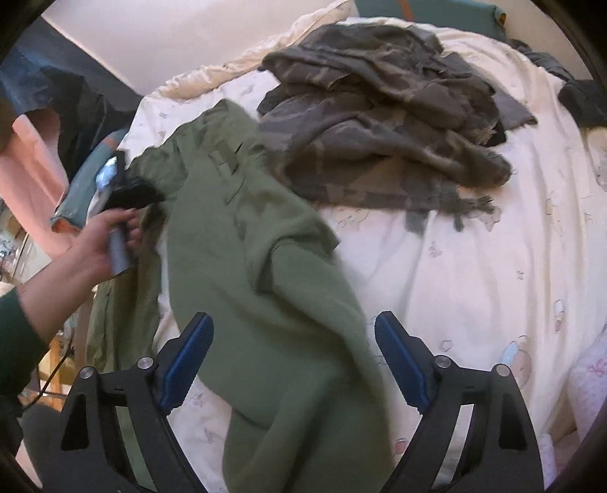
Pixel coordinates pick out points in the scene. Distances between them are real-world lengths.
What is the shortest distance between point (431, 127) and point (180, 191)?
43.4 cm

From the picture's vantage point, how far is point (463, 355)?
13.4cm

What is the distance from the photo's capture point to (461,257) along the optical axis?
176 mm

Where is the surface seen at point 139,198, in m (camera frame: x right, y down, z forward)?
(-0.253, -0.087, 0.311)

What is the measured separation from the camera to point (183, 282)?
0.303 metres

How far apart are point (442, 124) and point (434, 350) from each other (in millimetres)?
246

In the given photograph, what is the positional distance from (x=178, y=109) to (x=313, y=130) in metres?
0.943

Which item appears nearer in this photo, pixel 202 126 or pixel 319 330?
pixel 319 330

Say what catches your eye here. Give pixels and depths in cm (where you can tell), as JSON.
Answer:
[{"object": "dark garment", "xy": [580, 98]}, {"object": "white bed sheet", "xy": [474, 266], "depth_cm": 16.6}, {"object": "pants", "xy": [266, 273]}]

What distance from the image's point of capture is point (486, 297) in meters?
0.147

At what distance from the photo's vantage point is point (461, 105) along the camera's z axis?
0.643ft

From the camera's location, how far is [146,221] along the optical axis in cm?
42.4

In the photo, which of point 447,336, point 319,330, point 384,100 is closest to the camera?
point 447,336

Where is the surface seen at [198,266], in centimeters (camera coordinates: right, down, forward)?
(-13.4, 2.0, 30.6)

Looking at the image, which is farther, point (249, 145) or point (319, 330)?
point (249, 145)

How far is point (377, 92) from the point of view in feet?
0.793

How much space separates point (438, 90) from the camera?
20.1 centimetres

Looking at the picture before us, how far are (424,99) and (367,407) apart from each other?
0.329 m
